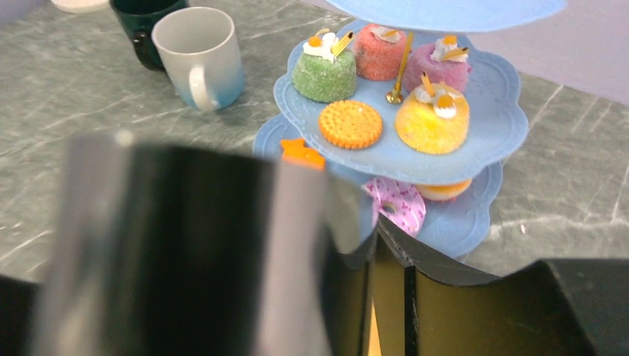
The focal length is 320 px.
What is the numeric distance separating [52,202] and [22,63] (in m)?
0.254

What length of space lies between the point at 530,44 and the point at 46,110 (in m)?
0.639

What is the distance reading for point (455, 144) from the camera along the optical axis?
0.237 metres

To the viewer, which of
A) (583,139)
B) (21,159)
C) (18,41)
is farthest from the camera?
(18,41)

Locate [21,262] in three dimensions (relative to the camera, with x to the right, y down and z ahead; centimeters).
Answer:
(-27.8, 8.0, 29.6)

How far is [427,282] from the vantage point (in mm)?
66

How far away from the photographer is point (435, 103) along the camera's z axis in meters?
0.229

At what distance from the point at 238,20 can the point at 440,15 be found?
43.3 centimetres

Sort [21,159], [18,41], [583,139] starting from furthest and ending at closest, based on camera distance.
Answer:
[18,41] → [583,139] → [21,159]

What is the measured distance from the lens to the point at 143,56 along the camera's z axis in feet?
1.233

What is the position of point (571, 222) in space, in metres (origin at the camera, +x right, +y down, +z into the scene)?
(0.263, 0.048, 0.334)

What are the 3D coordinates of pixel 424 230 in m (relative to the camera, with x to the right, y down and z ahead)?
(0.102, 0.053, 0.316)

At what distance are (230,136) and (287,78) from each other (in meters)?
0.137

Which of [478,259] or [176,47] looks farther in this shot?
[176,47]

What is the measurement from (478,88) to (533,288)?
11.04 inches

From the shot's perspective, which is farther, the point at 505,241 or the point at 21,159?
the point at 21,159

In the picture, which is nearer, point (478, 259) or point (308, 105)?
point (308, 105)

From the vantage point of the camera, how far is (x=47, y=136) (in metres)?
0.376

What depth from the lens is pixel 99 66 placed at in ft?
1.458

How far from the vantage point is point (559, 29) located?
0.409 meters

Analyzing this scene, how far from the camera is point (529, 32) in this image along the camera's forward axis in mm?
426

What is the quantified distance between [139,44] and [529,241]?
47.7 cm

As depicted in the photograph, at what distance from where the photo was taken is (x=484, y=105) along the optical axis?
26.6cm
